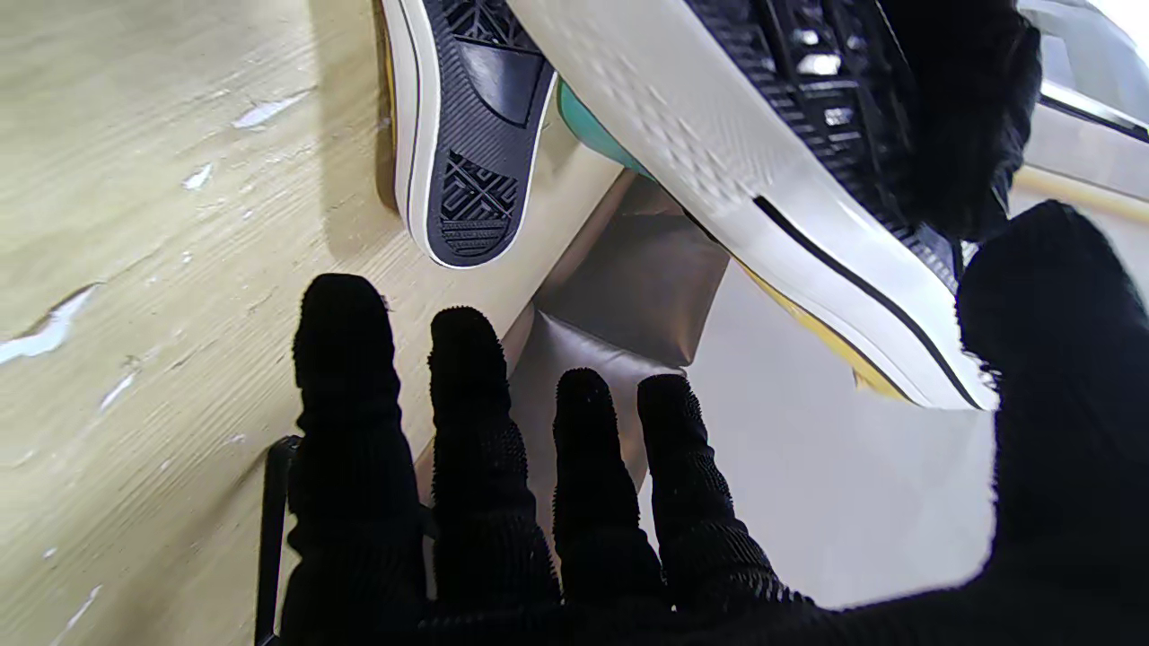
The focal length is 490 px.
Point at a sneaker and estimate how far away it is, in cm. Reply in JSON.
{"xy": [472, 77], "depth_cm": 23.0}
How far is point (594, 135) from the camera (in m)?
0.478
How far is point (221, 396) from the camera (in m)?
0.235
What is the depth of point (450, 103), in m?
0.231
